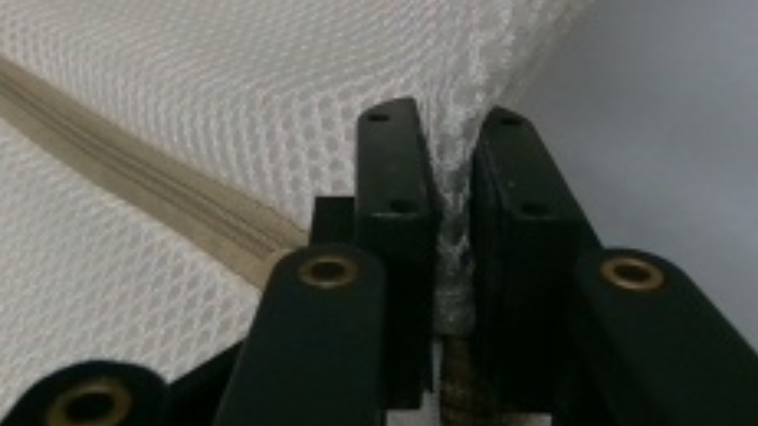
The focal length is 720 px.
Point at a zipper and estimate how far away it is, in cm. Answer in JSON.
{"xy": [231, 224], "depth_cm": 16.1}
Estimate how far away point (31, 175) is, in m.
0.192
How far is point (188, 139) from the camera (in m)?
0.175
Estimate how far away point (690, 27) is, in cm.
15.7
